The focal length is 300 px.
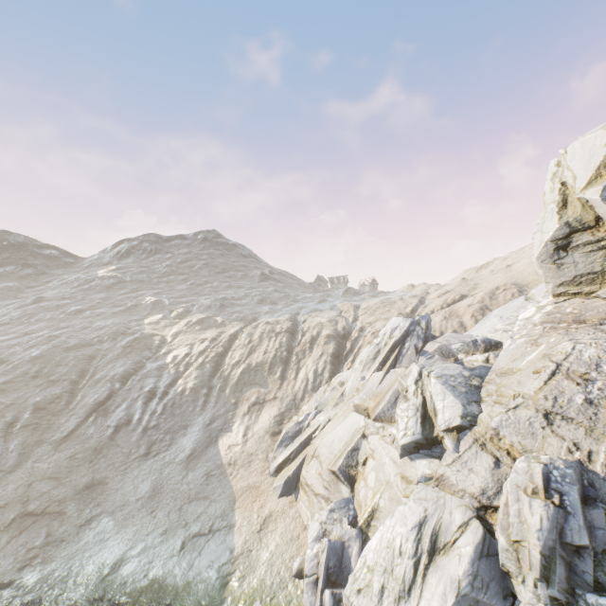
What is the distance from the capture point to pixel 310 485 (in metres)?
20.3

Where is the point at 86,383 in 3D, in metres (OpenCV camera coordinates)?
(-26.20, 9.80, 36.69)

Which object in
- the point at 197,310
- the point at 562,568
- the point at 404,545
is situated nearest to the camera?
the point at 562,568

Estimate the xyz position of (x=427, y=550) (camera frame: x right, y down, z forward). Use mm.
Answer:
(4726, 9398, 11500)

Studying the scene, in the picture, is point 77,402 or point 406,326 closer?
point 406,326

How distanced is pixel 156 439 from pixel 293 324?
24756mm

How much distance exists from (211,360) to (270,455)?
60.4 feet

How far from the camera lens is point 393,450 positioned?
17.1 m

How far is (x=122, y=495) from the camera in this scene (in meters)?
23.3

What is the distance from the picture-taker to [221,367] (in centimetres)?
3969

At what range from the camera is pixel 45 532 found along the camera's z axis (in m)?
20.1

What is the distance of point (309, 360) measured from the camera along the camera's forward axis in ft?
121

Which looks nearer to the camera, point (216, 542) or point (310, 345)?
point (216, 542)

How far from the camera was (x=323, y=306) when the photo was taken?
6297cm

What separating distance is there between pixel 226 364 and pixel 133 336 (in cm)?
1917

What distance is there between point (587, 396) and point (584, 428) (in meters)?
1.32

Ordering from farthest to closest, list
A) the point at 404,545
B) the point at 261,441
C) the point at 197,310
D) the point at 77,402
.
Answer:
1. the point at 197,310
2. the point at 77,402
3. the point at 261,441
4. the point at 404,545

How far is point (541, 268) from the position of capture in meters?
16.5

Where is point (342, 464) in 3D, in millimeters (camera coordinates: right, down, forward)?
(2474, 10165, 19078)

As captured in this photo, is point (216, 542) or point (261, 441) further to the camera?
point (261, 441)

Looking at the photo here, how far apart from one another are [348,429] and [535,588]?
41.3 feet

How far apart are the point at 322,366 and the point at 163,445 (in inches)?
690

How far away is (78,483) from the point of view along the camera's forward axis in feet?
80.1
